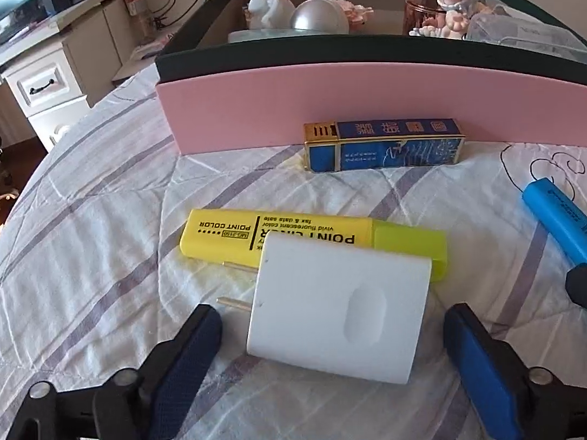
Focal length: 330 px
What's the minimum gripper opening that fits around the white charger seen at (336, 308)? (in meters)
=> ~0.048 m.
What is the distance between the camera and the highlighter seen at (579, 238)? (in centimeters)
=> ~11.6 cm.
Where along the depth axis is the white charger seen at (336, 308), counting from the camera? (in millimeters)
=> ~91 mm.
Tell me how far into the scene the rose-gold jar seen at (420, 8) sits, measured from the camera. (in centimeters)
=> ~20.8 cm.
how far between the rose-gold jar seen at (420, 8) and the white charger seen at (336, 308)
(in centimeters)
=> ~22.7 cm.
